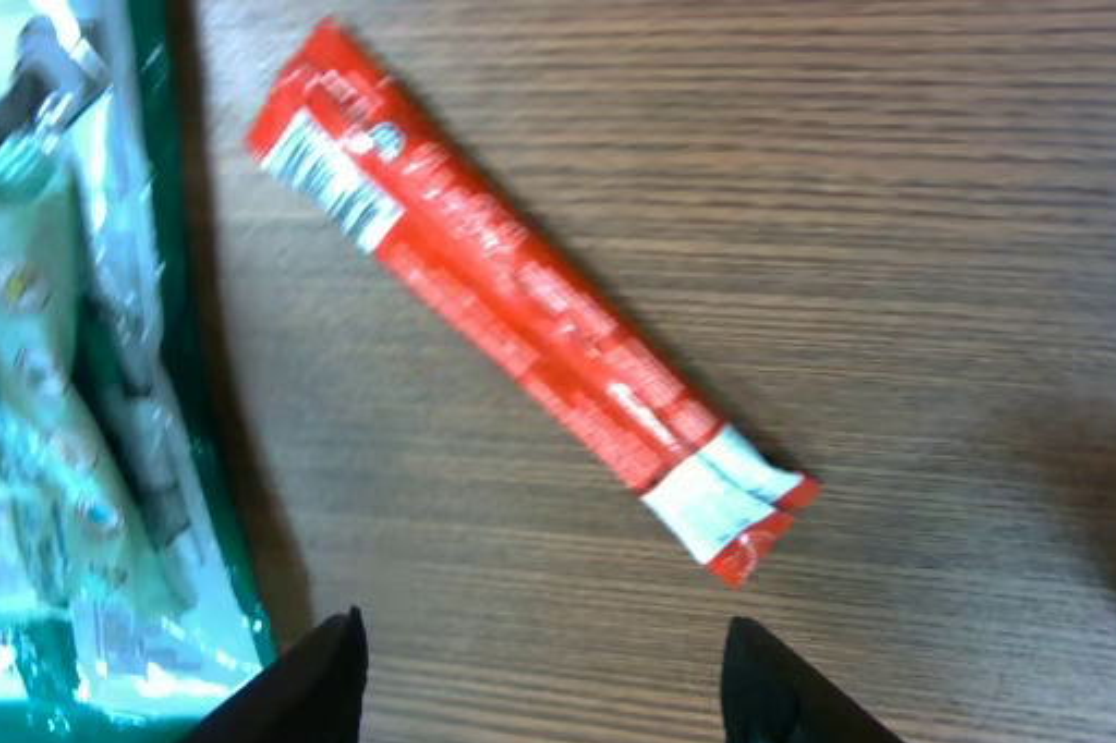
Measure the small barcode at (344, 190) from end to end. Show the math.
True size ~ 3.2 cm
Edge pixels: (281, 137), (389, 228)
Size in pixels = sqrt((389 - 281)**2 + (228 - 137)**2) = 141 px
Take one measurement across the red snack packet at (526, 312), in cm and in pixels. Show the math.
True size ~ 15.3 cm
Edge pixels: (281, 77), (770, 546)
Size in pixels = sqrt((770 - 281)**2 + (546 - 77)**2) = 678 px
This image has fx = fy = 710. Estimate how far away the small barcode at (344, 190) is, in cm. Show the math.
Depth = focal length * true size / size in pixels = 710 * 3.2 / 141 = 16.1 cm
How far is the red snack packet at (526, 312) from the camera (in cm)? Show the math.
Depth = focal length * true size / size in pixels = 710 * 15.3 / 678 = 16.0 cm
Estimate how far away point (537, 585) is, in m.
0.190
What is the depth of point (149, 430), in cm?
17.2
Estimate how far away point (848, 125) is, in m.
0.143
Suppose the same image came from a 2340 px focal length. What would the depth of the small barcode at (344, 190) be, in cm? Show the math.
Depth = focal length * true size / size in pixels = 2340 * 3.2 / 141 = 53.1 cm
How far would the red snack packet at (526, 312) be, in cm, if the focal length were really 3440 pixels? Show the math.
Depth = focal length * true size / size in pixels = 3440 * 15.3 / 678 = 77.6 cm
